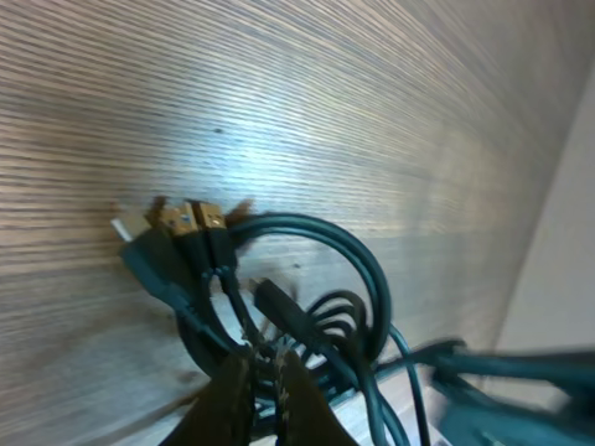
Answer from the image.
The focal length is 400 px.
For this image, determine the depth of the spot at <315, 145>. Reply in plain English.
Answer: Estimated at 22.7 cm.
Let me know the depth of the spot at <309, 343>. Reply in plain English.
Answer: Roughly 16.6 cm from the viewpoint.
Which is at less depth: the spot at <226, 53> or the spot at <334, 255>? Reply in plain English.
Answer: Should be the spot at <226, 53>.
